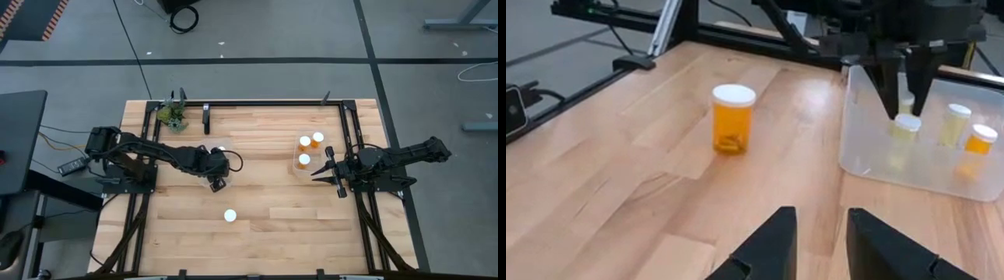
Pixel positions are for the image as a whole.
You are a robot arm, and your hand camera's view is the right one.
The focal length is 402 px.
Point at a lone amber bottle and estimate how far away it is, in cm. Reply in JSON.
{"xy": [734, 118], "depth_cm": 41.4}
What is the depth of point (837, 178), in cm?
42.9
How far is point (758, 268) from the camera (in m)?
0.070
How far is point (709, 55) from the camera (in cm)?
70.4
